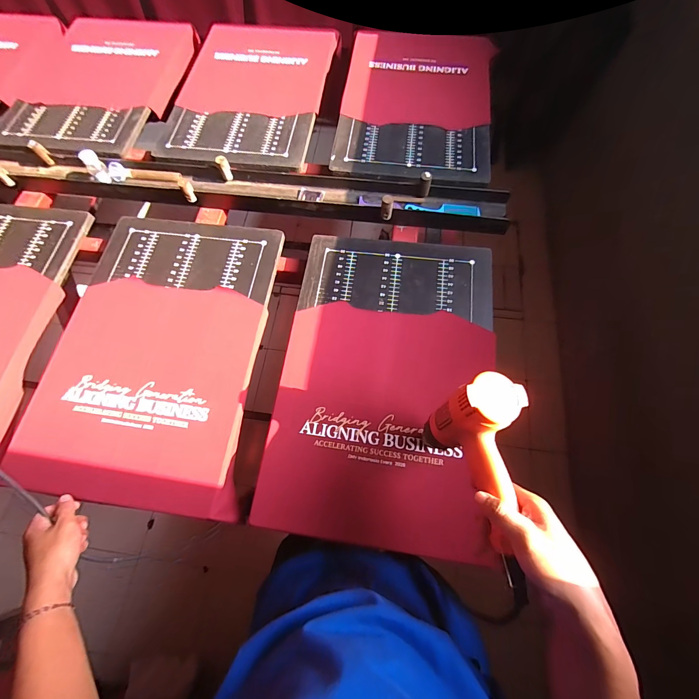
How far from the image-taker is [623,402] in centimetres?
119.3

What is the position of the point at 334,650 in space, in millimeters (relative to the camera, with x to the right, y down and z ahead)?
(-13, 274, 291)

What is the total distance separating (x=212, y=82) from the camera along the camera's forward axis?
0.96 meters

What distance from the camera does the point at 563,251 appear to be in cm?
174.1

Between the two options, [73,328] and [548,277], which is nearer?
[73,328]

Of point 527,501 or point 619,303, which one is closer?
point 527,501

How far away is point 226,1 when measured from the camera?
1.49 m

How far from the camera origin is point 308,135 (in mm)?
864

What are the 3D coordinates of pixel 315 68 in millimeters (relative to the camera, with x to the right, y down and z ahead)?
(-104, -862, 982)

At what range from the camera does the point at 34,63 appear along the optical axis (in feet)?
3.42

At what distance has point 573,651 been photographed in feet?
0.92

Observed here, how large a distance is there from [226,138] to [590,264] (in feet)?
5.28

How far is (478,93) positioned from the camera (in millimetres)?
931

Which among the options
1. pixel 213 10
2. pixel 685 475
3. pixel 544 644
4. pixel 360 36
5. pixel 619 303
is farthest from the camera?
pixel 213 10

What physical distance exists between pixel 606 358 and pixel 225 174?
5.121 ft

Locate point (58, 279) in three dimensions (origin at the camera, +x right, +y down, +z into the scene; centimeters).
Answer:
(-65.9, -15.9, 72.4)

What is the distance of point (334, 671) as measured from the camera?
0.888ft

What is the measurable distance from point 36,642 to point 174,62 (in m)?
1.42

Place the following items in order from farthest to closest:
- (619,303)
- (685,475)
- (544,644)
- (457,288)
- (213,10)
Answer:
1. (213,10)
2. (619,303)
3. (685,475)
4. (457,288)
5. (544,644)

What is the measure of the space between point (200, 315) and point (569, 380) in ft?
5.19

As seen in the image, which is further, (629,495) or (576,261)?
(576,261)

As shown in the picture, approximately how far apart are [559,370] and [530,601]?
1488mm

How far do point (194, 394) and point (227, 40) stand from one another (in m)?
1.15
